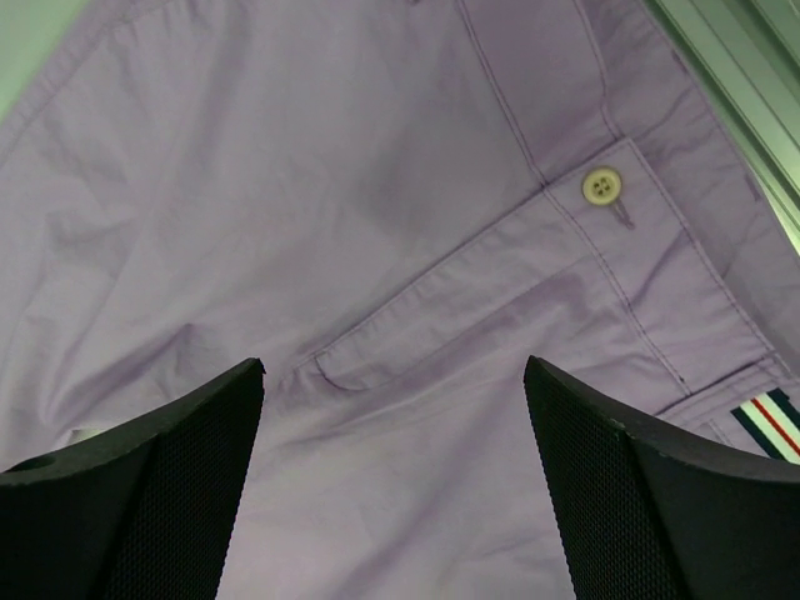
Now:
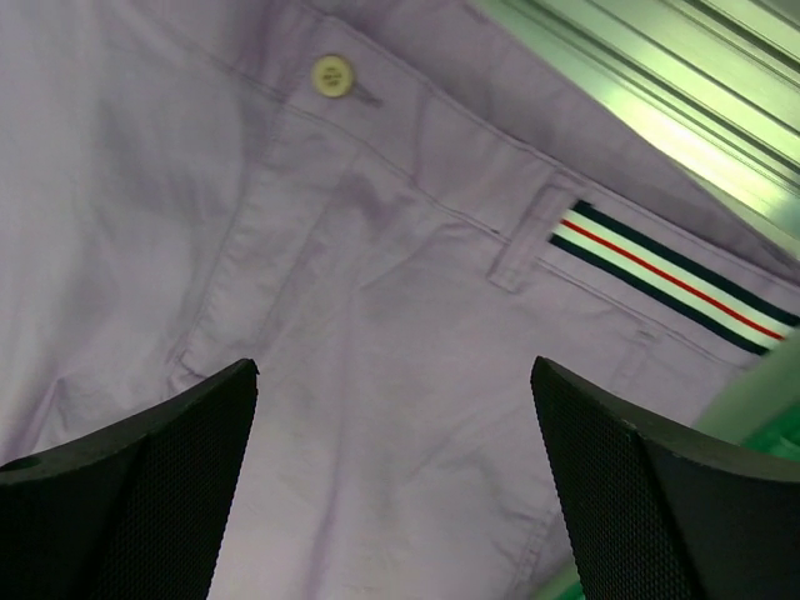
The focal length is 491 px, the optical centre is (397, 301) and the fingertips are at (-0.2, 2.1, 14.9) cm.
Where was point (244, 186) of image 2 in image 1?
[464, 241]
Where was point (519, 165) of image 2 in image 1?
[736, 335]
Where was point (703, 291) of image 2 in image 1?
out of view
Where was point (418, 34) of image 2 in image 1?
[693, 184]
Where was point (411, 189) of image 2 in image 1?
[624, 311]
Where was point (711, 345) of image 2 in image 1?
out of view
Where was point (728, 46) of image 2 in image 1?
out of view
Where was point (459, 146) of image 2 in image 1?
[691, 297]
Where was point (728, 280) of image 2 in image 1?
out of view
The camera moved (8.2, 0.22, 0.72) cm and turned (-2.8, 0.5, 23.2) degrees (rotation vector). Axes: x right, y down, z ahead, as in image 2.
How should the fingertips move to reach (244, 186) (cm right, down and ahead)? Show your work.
Match in image 1: (464, 241)
Lens distortion: small
With the camera's turn undone = (464, 241) rotated by (2.8, -0.5, -23.2) degrees = (426, 196)
Parallax in x = 426 − 244 = 182 px
Pixels from centre = 426 − 397 = 29 px
Depth = (focal length × move right − pixels from centre × move ahead) ÷ parallax = (491 × 8.2 − 29 × 0.72) ÷ 182 = (4026.2 − 20.88) ÷ 182 = 4005.32 ÷ 182 = 22.0 cm
Right of the camera = (x − centre x) × depth ÷ focal length = (244 − 397) × 22.0 ÷ 491 = -6.9 cm
Down from the camera = (y − centre y) × depth ÷ focal length = (186 − 301) × 22.0 ÷ 491 = -5.2 cm
Offset = (right, down, depth) − fingertips = (-6.9, -5.2, 22.0) − (-0.2, 2.1, 14.9) = (-6.7, -7.3, 7.1) cm
Between the fingers? no
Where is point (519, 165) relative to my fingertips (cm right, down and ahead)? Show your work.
Match in image 1: (736, 335)
Lens distortion: small
With the camera's turn undone = (736, 335) rotated by (2.8, -0.5, -23.2) degrees = (713, 176)
Parallax in x = 713 − 519 = 194 px
Pixels from centre = 713 − 397 = 316 px
Depth = (focal length × move right − pixels from centre × move ahead) ÷ parallax = (491 × 8.2 − 316 × 0.72) ÷ 194 = (4026.2 − 227.52) ÷ 194 = 3798.68 ÷ 194 = 19.6 cm
Right of the camera = (x − centre x) × depth ÷ focal length = (519 − 397) × 19.6 ÷ 491 = 4.9 cm
Down from the camera = (y − centre y) × depth ÷ focal length = (165 − 301) × 19.6 ÷ 491 = -5.4 cm
Offset = (right, down, depth) − fingertips = (4.9, -5.4, 19.6) − (-0.2, 2.1, 14.9) = (5.1, -7.5, 4.7) cm
Between the fingers? no
